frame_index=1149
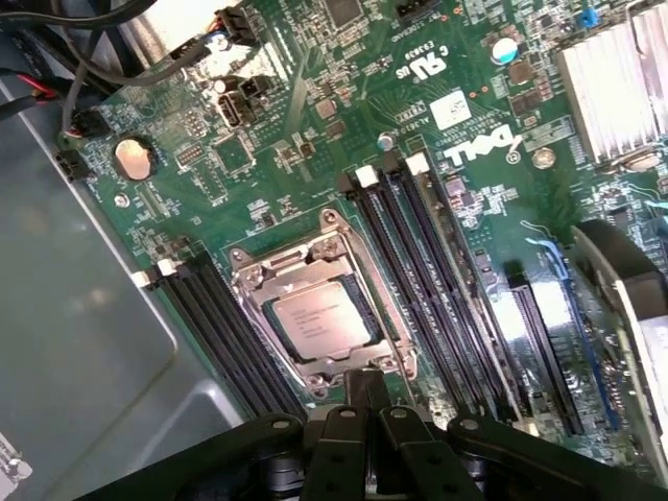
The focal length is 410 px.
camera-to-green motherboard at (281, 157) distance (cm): 18.9
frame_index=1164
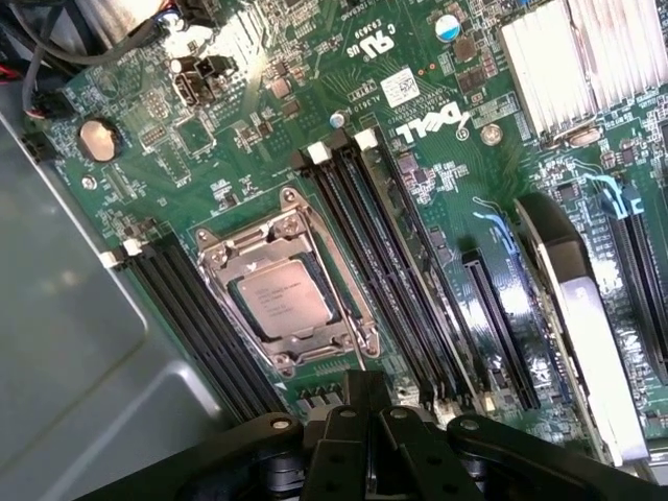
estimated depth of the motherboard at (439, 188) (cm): 18.1
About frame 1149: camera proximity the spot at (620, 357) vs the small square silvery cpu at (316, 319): spot at (620, 357)
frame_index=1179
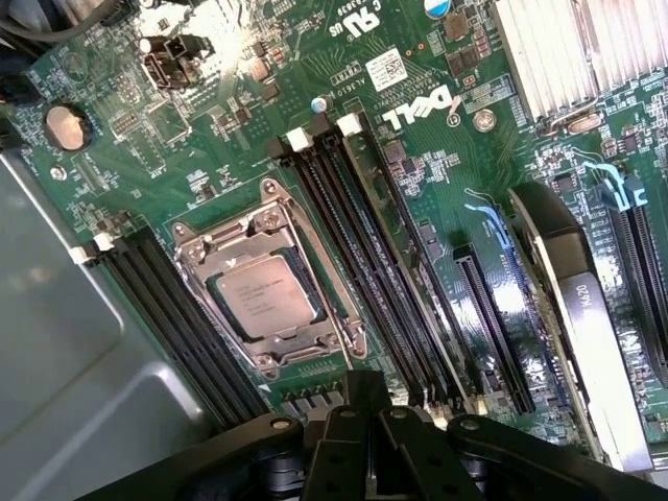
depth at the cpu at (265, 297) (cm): 20.3
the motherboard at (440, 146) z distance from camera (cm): 16.3
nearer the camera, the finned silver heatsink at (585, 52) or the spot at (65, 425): finned silver heatsink at (585, 52)
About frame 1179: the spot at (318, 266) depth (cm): 19.5
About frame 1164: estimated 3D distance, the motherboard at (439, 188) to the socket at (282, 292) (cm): 9.3
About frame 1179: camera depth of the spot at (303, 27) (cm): 15.6
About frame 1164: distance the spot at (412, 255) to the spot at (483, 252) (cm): 3.3
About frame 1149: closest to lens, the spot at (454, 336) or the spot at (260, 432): spot at (260, 432)
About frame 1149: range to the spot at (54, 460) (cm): 16.8
